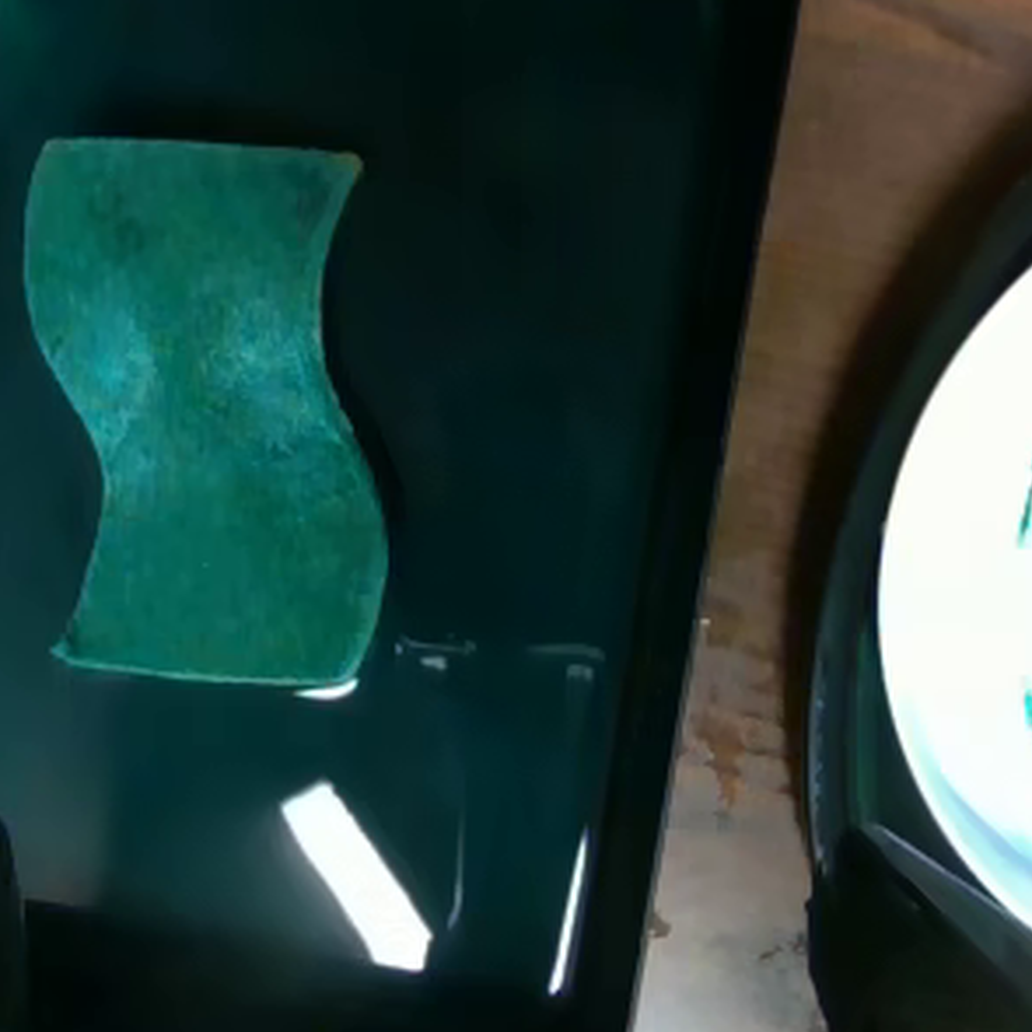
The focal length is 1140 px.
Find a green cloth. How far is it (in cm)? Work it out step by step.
Position in the image: (208, 407)
Endpoints: (185, 142), (225, 680)
Size in pixels = √((225 - 185)² + (680 - 142)²) = 539 px
Real size ≈ 11.5 cm
Distance from the camera = focal length × real size / size in pixels = 1140 × 11.5 / 539 = 24.3 cm
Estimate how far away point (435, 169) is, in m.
0.264
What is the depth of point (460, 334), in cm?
26.6
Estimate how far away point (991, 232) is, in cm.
25.0
